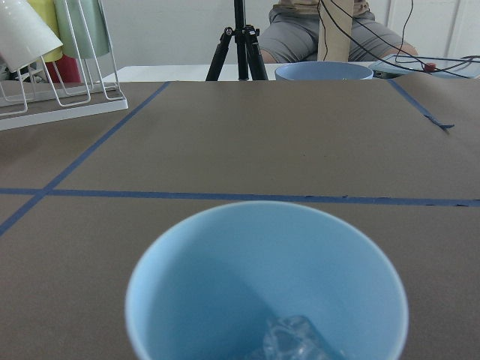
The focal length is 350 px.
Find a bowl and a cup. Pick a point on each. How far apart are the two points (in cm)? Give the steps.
Bowl: at (241, 265), depth ≈ 14.4 cm
Cup: at (27, 37), depth ≈ 42.8 cm
Difference in the image plane ≈ 33.9 cm
Depth difference = 42.8 − 14.4 = 28.4 cm
Total distance = √(difference in the image plane² + depth difference²) = √(33.9² + 28.4²) = 44.2 cm
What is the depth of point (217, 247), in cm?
13.7
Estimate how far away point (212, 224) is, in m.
0.133
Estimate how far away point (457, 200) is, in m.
0.285
